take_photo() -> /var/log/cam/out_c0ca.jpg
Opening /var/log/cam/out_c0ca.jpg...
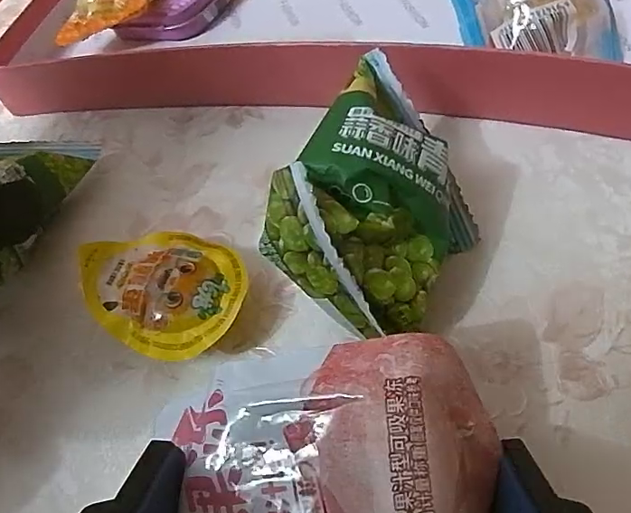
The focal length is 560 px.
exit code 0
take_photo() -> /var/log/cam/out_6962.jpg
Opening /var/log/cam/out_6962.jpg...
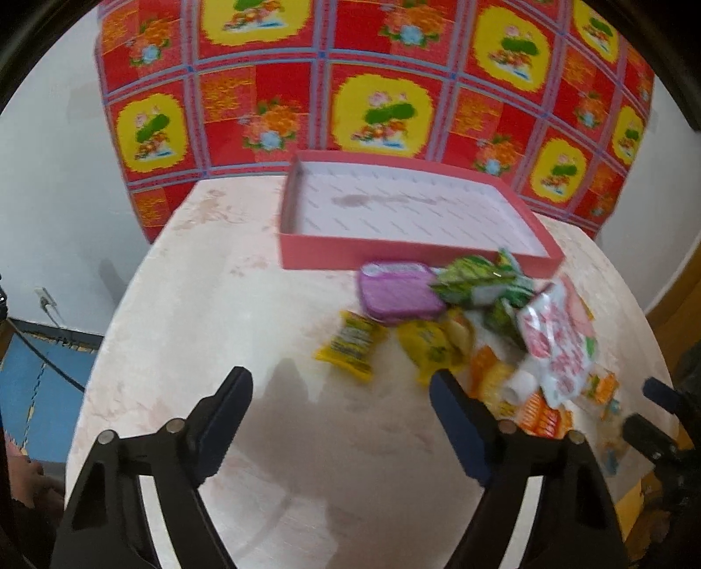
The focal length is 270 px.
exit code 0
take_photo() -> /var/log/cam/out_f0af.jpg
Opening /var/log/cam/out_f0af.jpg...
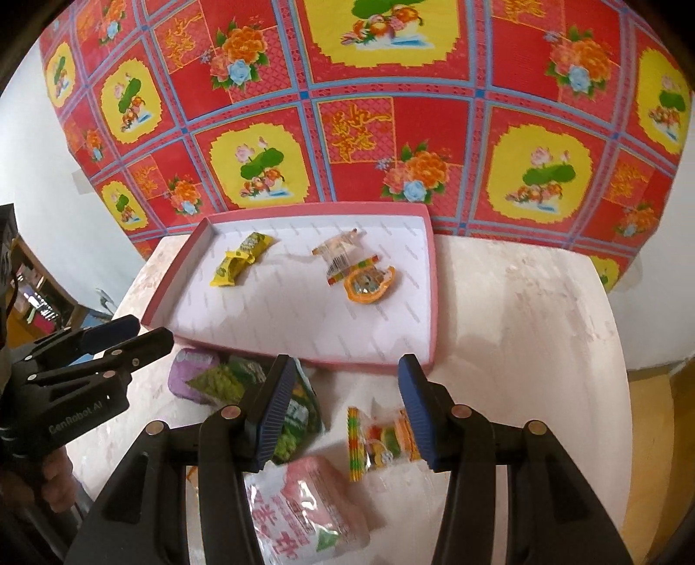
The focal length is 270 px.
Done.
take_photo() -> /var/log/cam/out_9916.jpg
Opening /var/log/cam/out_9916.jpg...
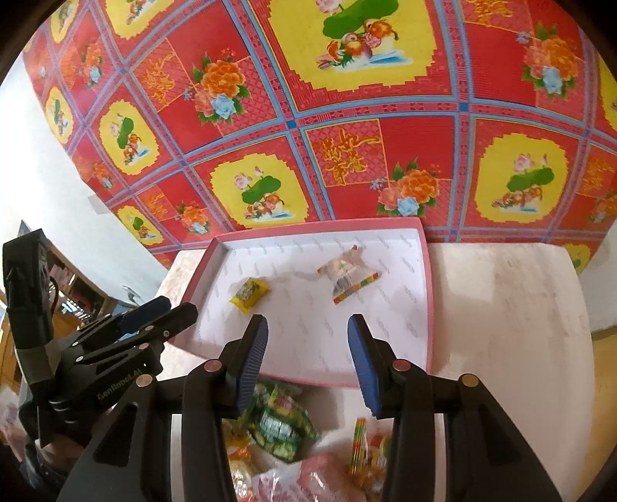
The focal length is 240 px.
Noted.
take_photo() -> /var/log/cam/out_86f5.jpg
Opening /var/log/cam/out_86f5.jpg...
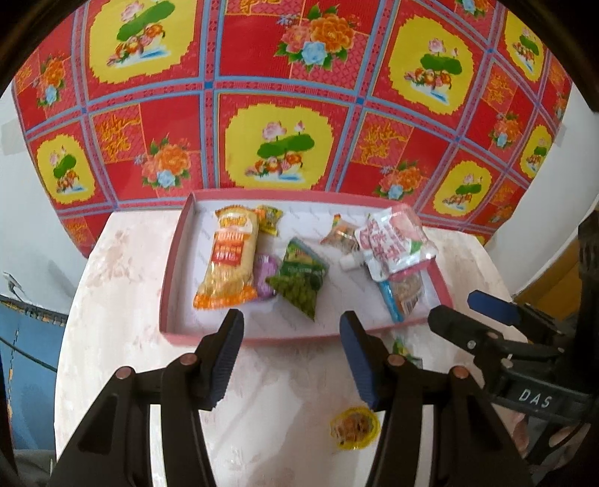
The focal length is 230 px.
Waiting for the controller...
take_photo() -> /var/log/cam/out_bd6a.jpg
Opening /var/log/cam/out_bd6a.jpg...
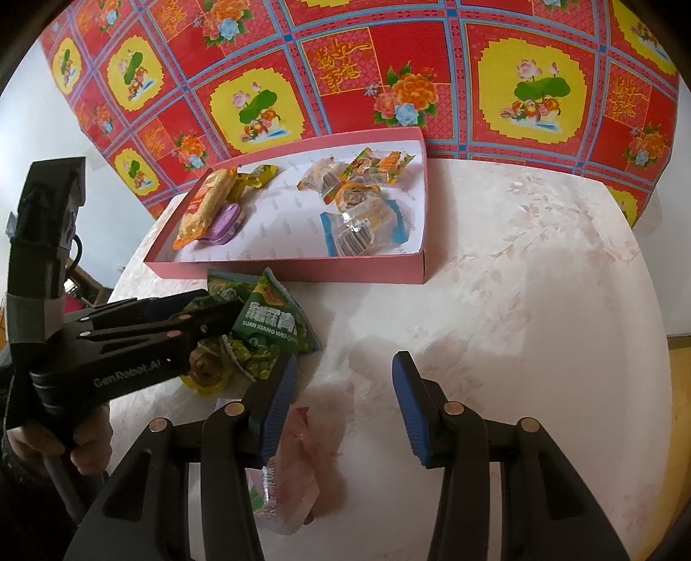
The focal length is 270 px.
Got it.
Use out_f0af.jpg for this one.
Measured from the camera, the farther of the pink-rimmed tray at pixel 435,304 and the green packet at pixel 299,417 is the pink-rimmed tray.
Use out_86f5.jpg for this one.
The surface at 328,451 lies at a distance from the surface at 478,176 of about 40.2 centimetres.
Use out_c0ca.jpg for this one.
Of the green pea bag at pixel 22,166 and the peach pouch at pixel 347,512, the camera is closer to the peach pouch.
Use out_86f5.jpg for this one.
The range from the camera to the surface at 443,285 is 21.4 centimetres.
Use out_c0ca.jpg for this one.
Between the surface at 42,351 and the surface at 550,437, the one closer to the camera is the surface at 550,437.
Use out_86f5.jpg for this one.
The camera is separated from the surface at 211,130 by 19.7 centimetres.
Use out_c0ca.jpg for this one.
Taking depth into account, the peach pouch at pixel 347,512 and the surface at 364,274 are 5.2 centimetres apart.
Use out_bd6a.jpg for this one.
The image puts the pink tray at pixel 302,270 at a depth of 17.7 centimetres.
